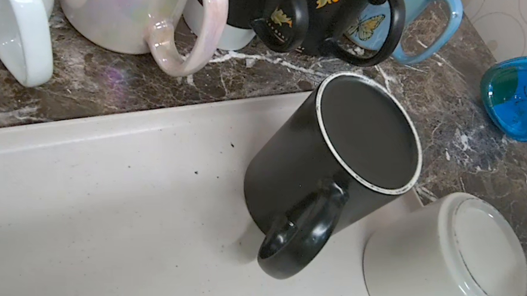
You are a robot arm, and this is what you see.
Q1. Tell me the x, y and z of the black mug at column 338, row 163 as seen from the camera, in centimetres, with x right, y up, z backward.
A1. (3.6, -0.8, -21.8)

